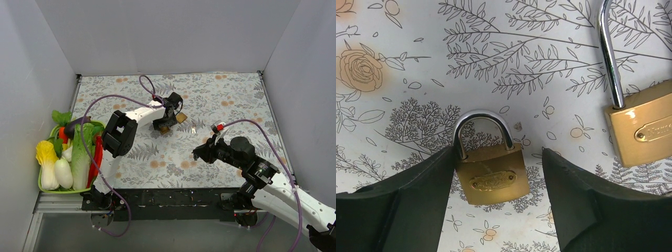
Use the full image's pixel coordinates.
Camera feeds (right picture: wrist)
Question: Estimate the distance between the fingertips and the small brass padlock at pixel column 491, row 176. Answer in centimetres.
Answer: 1.8 centimetres.

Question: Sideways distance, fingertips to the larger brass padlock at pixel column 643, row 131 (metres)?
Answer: Right by 0.090 metres.

